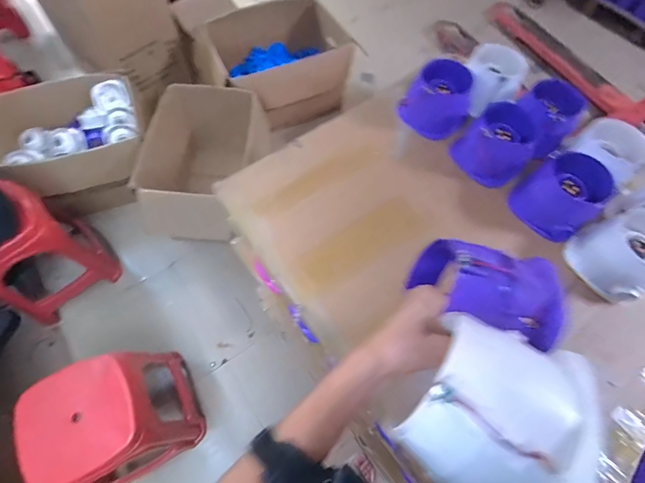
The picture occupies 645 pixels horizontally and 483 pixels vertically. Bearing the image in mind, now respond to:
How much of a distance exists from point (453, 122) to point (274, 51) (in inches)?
53.76

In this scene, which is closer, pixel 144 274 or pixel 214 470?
pixel 214 470

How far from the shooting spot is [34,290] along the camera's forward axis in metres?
1.328

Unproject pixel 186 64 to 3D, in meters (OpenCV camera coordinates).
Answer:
(-0.680, -0.884, 1.708)

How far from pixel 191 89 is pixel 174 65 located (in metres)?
0.350

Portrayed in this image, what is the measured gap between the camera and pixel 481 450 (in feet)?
0.739

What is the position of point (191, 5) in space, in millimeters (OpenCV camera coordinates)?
(-672, -1217, 1757)

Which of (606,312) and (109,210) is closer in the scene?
(606,312)

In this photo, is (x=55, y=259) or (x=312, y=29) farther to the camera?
(x=312, y=29)

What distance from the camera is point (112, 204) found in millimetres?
1387

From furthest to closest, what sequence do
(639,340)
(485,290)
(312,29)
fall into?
1. (312,29)
2. (639,340)
3. (485,290)

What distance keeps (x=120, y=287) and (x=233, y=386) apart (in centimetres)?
63.6

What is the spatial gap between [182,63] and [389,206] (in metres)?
1.547

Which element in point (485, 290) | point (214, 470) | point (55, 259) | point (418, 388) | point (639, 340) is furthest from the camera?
point (55, 259)

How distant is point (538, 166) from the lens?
61.4 cm

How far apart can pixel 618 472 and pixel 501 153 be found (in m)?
0.517

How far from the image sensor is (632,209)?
0.601 meters

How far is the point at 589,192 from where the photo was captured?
0.641 metres

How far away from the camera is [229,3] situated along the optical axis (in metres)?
1.727

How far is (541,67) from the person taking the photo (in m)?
2.091

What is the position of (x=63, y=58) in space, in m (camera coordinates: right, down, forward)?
(-1.443, -1.020, 1.907)

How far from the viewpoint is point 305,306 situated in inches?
22.68

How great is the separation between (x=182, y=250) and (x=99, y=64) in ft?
3.107
